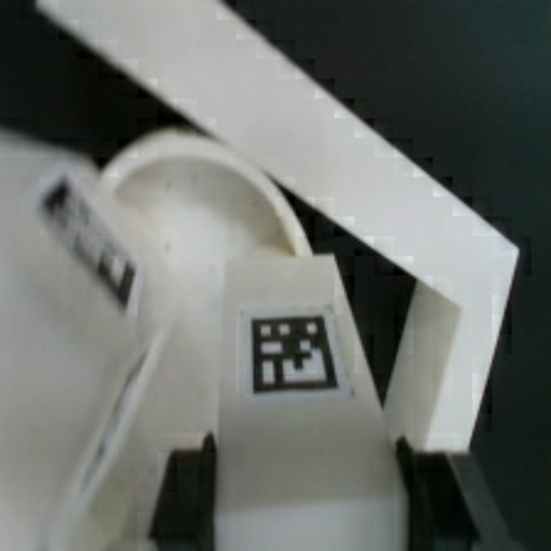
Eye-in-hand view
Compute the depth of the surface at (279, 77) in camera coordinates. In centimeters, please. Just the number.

12.0

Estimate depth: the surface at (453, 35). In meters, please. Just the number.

0.164

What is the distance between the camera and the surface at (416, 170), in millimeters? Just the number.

137

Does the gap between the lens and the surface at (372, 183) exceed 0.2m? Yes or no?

No.

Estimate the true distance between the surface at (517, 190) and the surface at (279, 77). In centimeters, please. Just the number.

12.9

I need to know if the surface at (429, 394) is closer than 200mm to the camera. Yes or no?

Yes.

